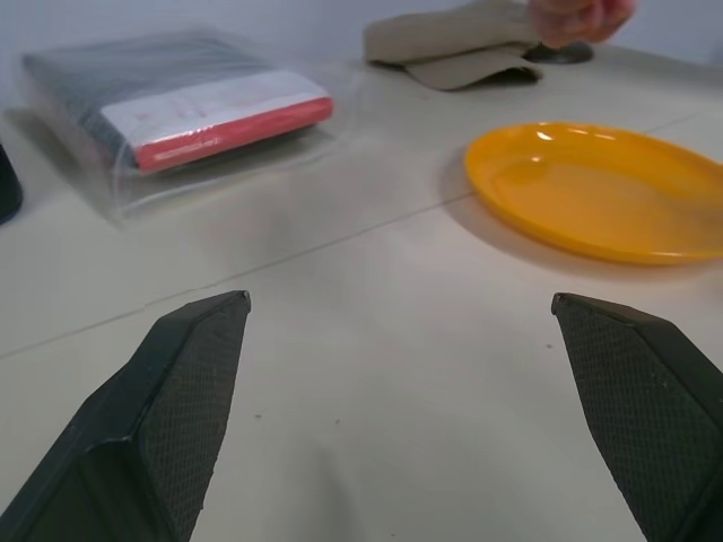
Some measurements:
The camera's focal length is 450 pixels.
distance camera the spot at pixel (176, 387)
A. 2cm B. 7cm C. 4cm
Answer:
B. 7cm
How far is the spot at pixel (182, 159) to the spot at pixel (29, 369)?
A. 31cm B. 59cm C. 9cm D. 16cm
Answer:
D. 16cm
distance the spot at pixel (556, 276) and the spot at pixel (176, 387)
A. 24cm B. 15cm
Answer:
A. 24cm
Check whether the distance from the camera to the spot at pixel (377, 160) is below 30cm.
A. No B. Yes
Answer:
A. No
